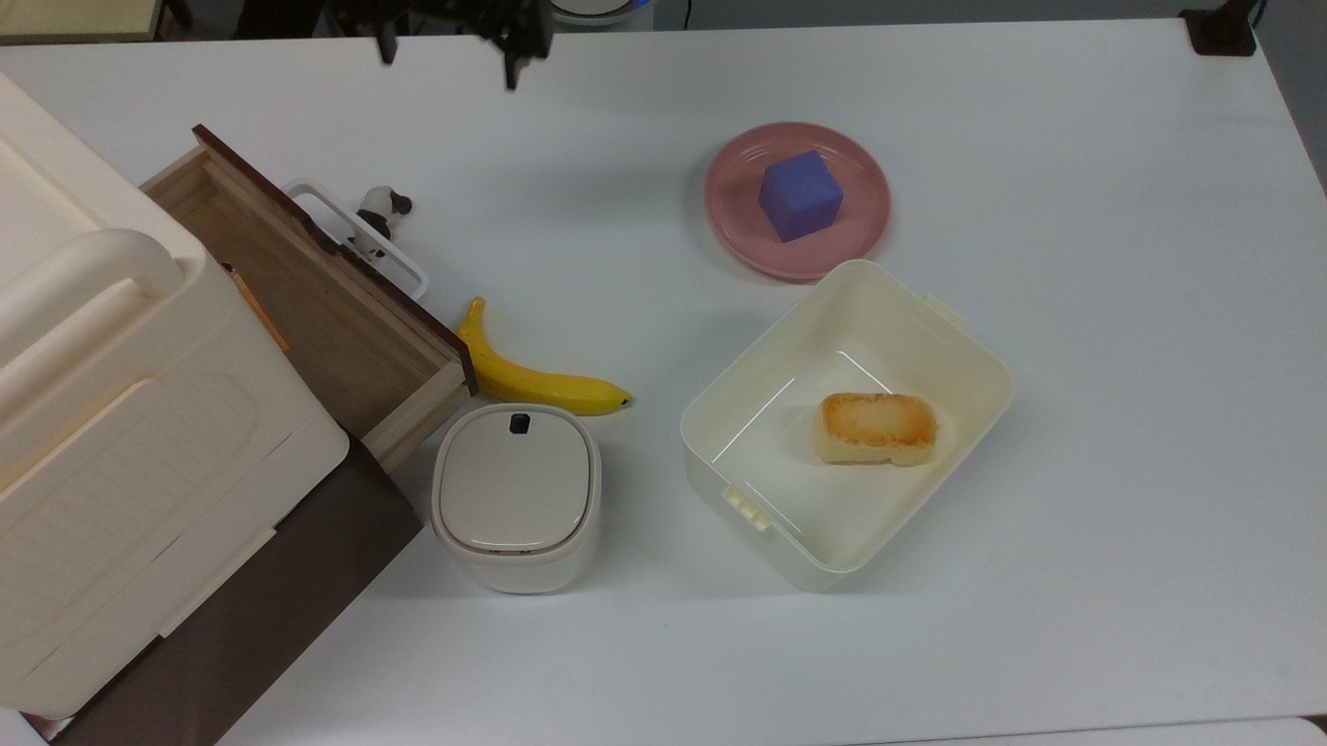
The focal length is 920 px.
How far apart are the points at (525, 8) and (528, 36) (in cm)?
2.6
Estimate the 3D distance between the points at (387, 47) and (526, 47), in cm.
10.5
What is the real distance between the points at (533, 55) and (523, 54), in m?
0.014
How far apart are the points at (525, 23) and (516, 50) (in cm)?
2.9
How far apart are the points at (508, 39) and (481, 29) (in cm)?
2.2
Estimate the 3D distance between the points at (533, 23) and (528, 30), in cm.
0.8
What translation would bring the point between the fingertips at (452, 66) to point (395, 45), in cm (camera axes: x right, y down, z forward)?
-4.1, -1.4, -0.7
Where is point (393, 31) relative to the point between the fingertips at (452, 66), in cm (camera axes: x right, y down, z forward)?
-3.9, -2.0, -1.7
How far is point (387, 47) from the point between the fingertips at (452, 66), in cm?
4.8
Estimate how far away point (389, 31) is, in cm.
66.2
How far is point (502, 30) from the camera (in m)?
0.631
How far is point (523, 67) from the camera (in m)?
0.666
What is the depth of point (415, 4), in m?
0.605
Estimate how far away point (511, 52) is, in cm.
64.3
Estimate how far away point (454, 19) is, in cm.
62.4
